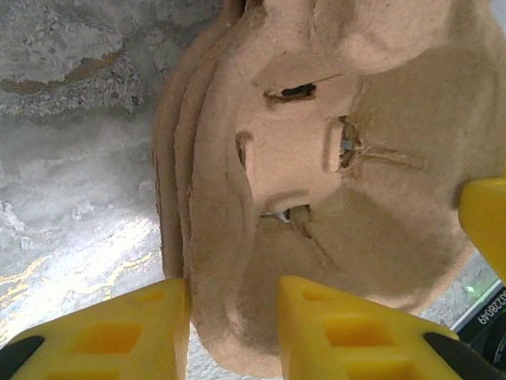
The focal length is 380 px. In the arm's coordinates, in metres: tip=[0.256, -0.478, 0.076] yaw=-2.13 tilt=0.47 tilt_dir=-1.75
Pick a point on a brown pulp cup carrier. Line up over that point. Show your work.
Brown pulp cup carrier: at (327, 122)
Spot straight below the gripper: (230, 297)
Offset right in the picture ≈ 0.057 m
Offset up in the picture ≈ 0.032 m
Picture right, in the arm's axes = (cos(yaw), sin(yaw)) = (cos(-2.13), sin(-2.13)) = (-0.531, -0.848)
Picture up, in the arm's axes = (-sin(yaw), cos(yaw)) = (0.848, -0.531)
Move = offset right × picture right + offset up × picture up = 0.057 × (-0.531, -0.848) + 0.032 × (0.848, -0.531) = (-0.003, -0.065) m
New position = tip + move = (0.256, -0.478) + (-0.003, -0.065) = (0.253, -0.543) m
Distance to move = √((-0.003)² + (-0.065)²) = 0.065 m
Lined up already (within 0.02 m)? 0.065 ≥ 0.02, so no
